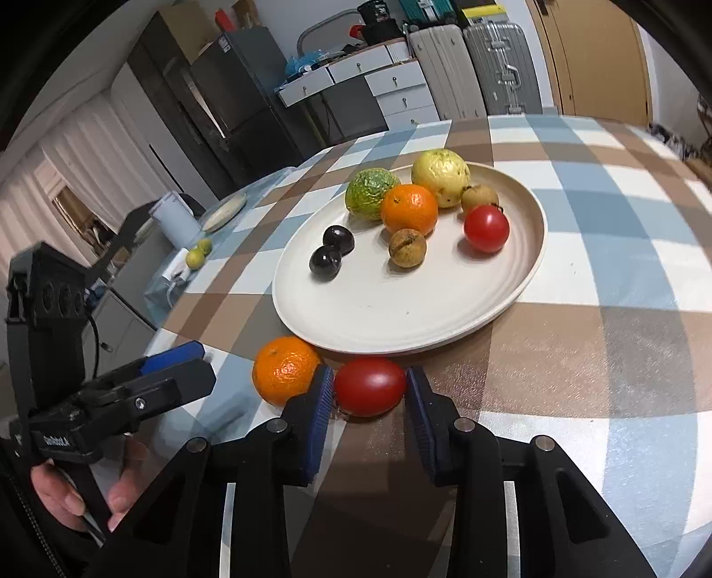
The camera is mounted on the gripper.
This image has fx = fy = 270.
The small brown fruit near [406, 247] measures 24 millimeters across.
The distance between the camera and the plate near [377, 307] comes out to 172 millimeters.
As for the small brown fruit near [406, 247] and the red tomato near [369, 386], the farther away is the small brown fruit.
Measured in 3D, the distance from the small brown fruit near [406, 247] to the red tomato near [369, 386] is 89 millimeters.
